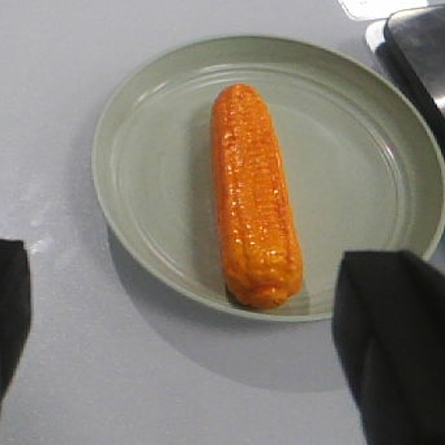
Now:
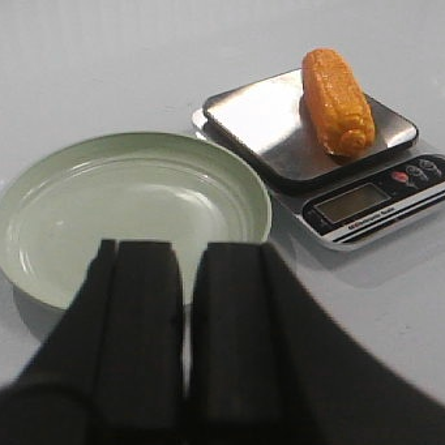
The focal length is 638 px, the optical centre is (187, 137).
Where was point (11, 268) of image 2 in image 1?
[110, 196]
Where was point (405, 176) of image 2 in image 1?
out of view
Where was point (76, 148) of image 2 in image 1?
[213, 44]
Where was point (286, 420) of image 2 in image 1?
on the gripper
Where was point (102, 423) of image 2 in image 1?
on the gripper
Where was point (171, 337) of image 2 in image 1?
on the gripper
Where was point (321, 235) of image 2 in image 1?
out of view
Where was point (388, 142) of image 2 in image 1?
out of view
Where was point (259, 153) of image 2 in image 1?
out of view
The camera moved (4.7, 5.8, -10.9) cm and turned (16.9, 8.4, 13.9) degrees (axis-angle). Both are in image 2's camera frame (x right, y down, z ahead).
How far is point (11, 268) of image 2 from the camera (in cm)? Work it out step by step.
Match in image 1: (110, 196)
Lens distortion: small
With the camera's turn undone = (110, 196) rotated by (-16.9, -8.4, -13.9) degrees = (46, 432)
Parallax in y = 432 - 268 = 164 px
Pixels from centre = 432 - 137 = 295 px
Depth = (focal length * move down - pixels from centre * move ahead) / parallax = (638 * 5.8 - 295 * (-10.9)) / 164 = (3700.4 - (-3215.5)) / 164 = 6915.9 / 164 = 42.2 cm
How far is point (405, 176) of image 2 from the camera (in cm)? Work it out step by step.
Match in image 1: out of view, so can't triangulate
Depth by eye ~ 48.5 cm
